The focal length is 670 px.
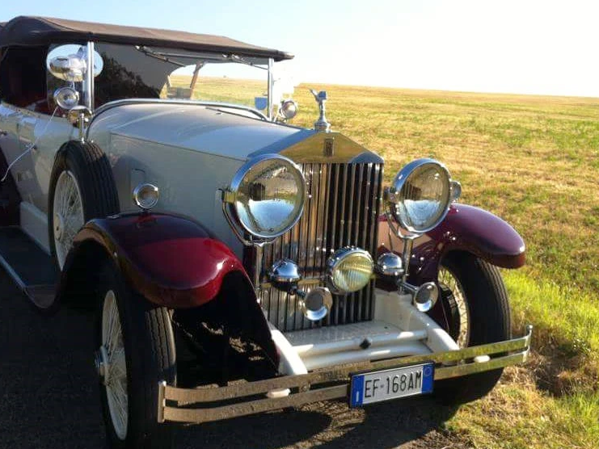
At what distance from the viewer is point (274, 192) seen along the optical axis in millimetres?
2896

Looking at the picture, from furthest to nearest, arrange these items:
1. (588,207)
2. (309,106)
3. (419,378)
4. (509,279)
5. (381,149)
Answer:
(309,106) → (381,149) → (588,207) → (509,279) → (419,378)

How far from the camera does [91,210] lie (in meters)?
3.59

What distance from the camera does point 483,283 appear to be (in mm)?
3585

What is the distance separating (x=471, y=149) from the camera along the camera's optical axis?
18765mm

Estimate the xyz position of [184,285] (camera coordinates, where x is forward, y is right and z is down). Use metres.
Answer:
(2.60, -0.44, 0.24)

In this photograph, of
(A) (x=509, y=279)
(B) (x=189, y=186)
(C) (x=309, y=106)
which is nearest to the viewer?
(B) (x=189, y=186)

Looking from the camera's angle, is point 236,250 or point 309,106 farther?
point 309,106

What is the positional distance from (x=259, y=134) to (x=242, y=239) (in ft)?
2.26

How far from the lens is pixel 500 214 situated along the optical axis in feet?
31.1

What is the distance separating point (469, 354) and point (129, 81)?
9.61ft

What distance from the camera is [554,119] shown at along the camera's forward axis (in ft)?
109

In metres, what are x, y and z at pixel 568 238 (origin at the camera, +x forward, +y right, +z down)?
(8.04, 3.20, 0.17)

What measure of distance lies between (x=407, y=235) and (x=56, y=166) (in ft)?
7.23

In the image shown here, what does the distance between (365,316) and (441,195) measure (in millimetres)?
738

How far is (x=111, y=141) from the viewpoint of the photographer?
4123 mm

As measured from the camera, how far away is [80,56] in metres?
4.36

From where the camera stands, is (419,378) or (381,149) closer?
(419,378)

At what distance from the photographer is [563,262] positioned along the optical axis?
7.01 metres

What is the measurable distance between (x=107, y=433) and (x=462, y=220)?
2.14 metres

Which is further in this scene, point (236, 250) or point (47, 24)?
point (47, 24)

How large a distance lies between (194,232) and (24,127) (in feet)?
10.3

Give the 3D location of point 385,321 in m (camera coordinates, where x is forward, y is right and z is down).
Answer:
(3.52, 0.45, 0.51)
